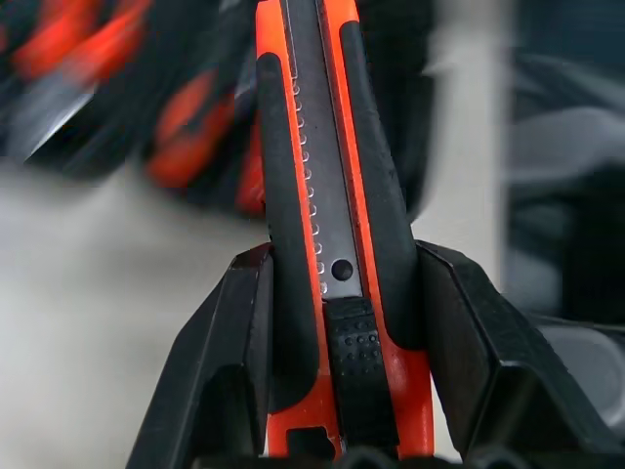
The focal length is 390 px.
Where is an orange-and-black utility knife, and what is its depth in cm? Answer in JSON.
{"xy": [350, 383], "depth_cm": 8.1}
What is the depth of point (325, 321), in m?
0.087
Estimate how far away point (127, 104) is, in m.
0.177
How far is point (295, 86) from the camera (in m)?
0.111
